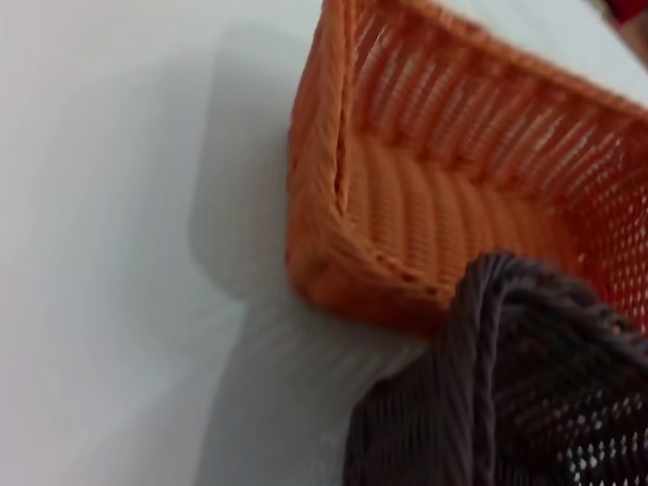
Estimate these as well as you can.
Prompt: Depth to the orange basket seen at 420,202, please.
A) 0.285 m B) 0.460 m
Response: B

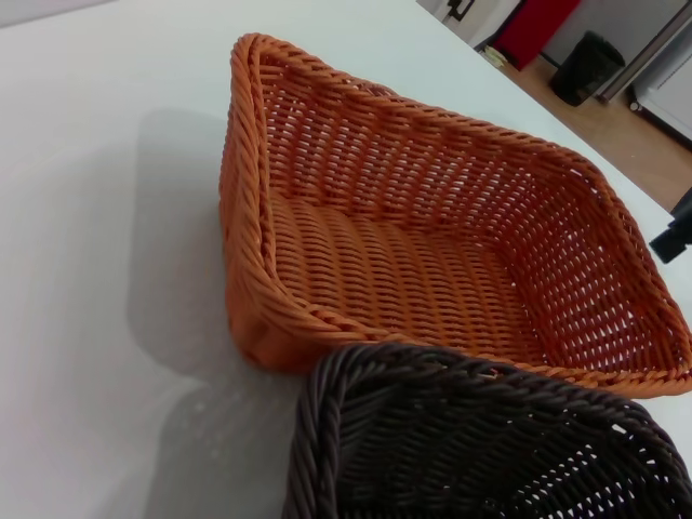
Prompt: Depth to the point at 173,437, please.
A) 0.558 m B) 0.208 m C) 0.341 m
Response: C

